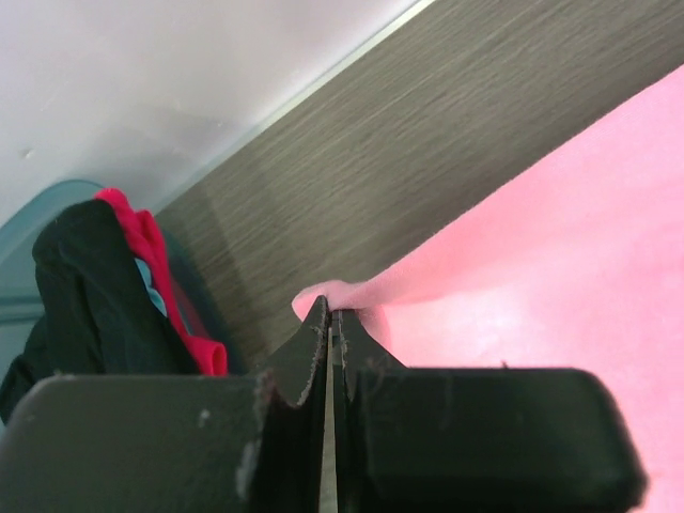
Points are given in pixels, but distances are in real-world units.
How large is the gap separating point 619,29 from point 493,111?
0.244ft

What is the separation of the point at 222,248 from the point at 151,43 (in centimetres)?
15.1

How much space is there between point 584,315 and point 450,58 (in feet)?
0.570

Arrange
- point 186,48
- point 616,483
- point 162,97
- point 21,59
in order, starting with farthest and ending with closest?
point 162,97, point 186,48, point 21,59, point 616,483

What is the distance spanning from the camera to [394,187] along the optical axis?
275 mm

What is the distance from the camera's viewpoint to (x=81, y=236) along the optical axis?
21.4 centimetres

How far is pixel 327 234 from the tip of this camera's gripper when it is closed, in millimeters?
149

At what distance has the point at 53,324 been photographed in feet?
0.858

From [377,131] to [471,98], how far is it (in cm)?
6.2

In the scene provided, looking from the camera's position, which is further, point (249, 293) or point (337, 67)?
point (249, 293)

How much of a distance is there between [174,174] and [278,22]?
0.157 metres

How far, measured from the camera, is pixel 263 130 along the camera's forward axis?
1.050 feet

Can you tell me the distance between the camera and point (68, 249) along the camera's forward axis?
0.216 m

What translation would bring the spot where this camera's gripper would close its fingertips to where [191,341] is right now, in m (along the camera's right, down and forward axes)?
(-0.079, 0.027, 0.080)

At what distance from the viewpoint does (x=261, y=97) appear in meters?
0.308

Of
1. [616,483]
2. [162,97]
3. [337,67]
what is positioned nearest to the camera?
[616,483]

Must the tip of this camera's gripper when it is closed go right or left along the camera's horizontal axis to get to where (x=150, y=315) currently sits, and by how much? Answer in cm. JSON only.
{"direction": "left", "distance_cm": 9.5}

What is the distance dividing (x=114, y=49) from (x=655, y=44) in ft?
0.944

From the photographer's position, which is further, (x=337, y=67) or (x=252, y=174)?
(x=252, y=174)

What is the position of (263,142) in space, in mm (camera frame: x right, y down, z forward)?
(-60, -88, 318)

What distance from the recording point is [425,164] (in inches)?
10.51

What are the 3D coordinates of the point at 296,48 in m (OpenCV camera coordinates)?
(-0.031, -0.141, 0.279)

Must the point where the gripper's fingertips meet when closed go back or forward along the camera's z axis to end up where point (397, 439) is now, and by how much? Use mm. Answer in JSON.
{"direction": "back", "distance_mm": 115}

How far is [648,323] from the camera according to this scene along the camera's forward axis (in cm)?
21.9

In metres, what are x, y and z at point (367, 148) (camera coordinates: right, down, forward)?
(0.016, -0.075, 0.283)

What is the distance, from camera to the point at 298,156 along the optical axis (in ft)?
1.000

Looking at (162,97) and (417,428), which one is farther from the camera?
(162,97)
